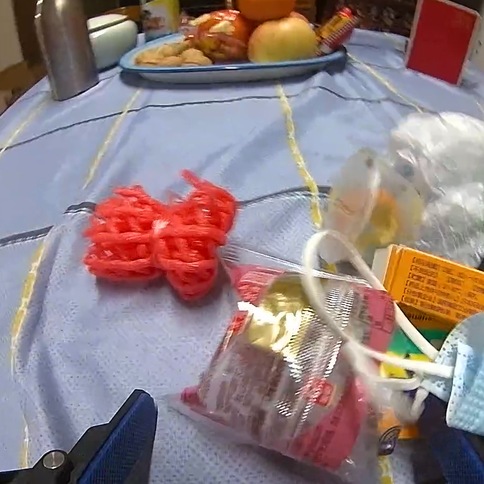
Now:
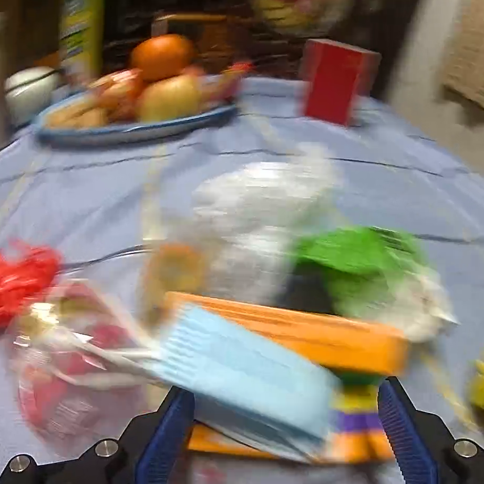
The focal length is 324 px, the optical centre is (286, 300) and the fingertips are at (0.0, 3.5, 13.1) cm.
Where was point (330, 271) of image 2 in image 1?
out of view
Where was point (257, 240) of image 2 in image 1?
[464, 196]
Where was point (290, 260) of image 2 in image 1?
out of view
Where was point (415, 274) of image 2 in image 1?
out of view
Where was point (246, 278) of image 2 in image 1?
[456, 235]
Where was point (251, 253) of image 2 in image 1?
[461, 209]
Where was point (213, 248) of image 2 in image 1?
[413, 199]
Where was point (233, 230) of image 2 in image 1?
[438, 182]
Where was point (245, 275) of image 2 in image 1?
[455, 232]
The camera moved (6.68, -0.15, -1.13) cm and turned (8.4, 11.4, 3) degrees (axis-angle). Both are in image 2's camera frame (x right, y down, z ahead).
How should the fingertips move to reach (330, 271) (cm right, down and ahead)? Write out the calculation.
Match in image 1: out of view, so can't triangulate
Estimated depth ~ 15.3 cm
Right of the camera = (x - centre x) * depth / focal length = (330 - 286) * 15.3 / 324 = 2.1 cm
Down from the camera = (y - centre y) * depth / focal length = (271 - 300) * 15.3 / 324 = -1.4 cm
Offset = (right, down, depth) - fingertips = (2.1, -1.4, 15.3) - (0.0, 3.5, 13.1) = (2.1, -4.9, 2.2) cm
Between the fingers? no
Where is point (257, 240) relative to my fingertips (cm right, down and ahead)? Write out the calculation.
Match in image 1: (464, 196)
Lens distortion: too large to triangulate
Estimated depth ~ 15.6 cm
Right of the camera = (x - centre x) * depth / focal length = (257 - 286) * 15.6 / 324 = -1.4 cm
Down from the camera = (y - centre y) * depth / focal length = (240 - 300) * 15.6 / 324 = -2.9 cm
Offset = (right, down, depth) - fingertips = (-1.4, -2.9, 15.6) - (0.0, 3.5, 13.1) = (-1.4, -6.4, 2.5) cm
Between the fingers? no
